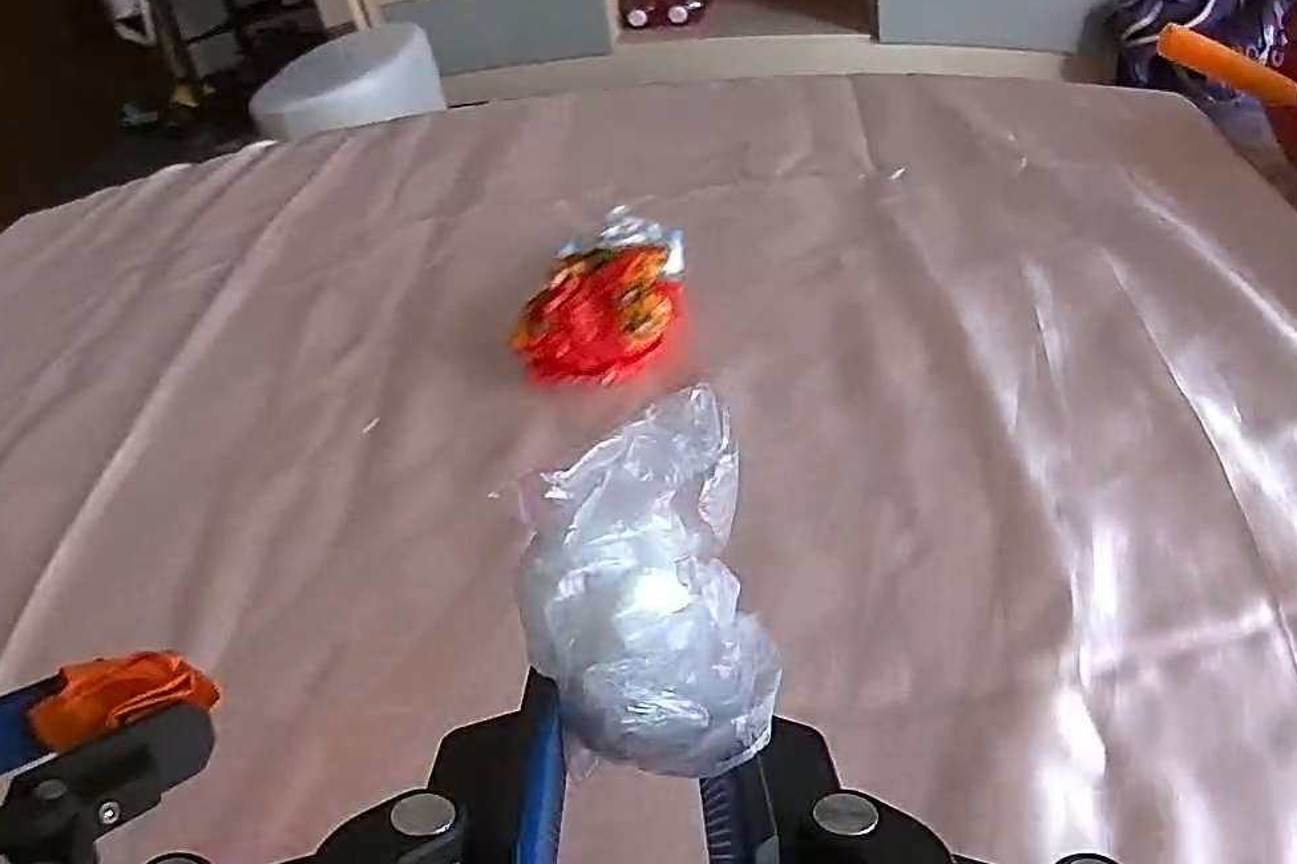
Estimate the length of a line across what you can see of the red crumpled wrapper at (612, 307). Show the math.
Actual size ≈ 5.4 cm
Endpoints: (551, 267), (666, 344)
Size in pixels = √((666 − 551)² + (344 − 267)²) = 138 px
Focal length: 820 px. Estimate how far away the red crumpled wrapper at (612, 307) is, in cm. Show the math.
Distance = focal length × actual size / size in pixels = 820 × 5.4 / 138 = 32.1 cm
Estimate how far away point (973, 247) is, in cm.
33.7
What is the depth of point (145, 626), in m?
0.266
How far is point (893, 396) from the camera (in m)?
0.284
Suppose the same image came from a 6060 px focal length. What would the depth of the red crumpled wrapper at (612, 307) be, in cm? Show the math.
Distance = focal length × actual size / size in pixels = 6060 × 5.4 / 138 = 237.1 cm
